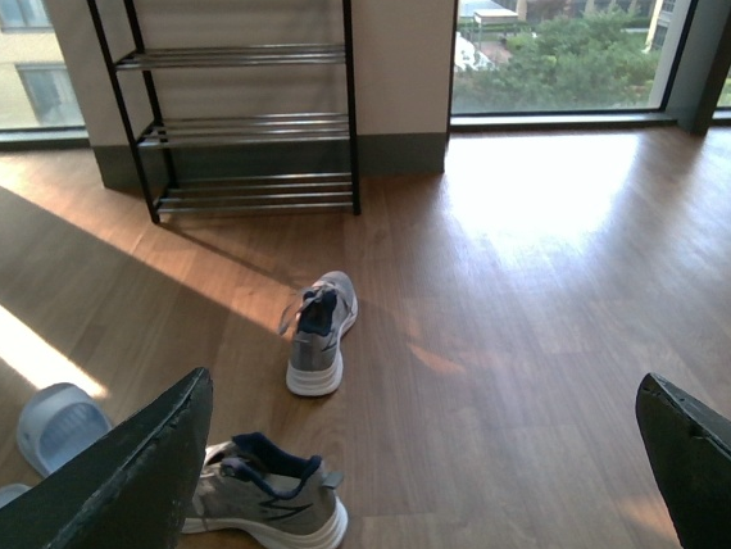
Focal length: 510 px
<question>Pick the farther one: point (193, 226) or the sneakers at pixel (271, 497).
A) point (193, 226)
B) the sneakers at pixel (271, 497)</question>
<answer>A</answer>
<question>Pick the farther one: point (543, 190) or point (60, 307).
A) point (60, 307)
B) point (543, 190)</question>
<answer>B</answer>
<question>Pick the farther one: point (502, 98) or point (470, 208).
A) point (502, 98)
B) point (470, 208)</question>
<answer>A</answer>
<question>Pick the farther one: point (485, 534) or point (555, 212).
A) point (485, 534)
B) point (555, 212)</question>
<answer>B</answer>
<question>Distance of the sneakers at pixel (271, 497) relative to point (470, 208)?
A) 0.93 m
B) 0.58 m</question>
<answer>A</answer>
